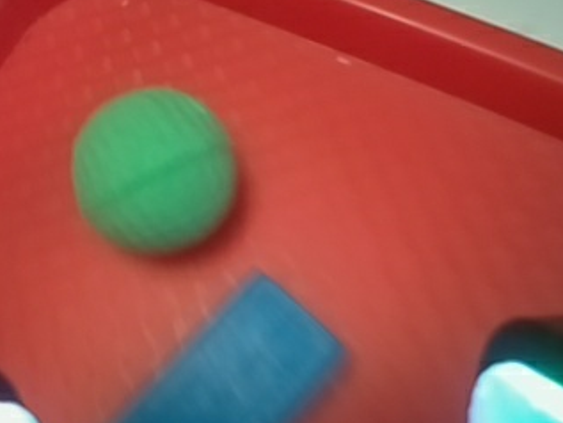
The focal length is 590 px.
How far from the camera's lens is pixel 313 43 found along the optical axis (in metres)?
0.178

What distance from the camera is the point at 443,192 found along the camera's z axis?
16.3cm

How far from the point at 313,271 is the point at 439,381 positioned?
0.042 metres

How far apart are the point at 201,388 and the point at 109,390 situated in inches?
1.11

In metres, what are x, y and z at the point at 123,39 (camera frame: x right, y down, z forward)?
(-0.050, -0.054, 0.181)

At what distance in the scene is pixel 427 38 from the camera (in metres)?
0.162

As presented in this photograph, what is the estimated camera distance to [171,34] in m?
0.181

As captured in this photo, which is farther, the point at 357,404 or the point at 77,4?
the point at 77,4

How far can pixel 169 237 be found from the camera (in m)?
0.141

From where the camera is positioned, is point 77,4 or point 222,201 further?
point 77,4

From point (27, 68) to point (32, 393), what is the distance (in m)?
0.097

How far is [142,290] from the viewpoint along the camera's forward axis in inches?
6.14

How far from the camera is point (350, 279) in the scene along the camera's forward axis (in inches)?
6.14

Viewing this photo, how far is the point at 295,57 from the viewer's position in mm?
177

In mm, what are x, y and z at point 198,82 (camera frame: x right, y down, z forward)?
(-25, -39, 175)

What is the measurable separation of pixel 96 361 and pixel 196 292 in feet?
0.102

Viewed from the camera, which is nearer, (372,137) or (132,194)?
(132,194)

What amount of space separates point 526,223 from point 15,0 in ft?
0.541

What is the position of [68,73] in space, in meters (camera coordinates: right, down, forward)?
(-0.066, -0.042, 0.177)

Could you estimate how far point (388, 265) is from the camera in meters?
0.157

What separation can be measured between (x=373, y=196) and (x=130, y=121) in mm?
68
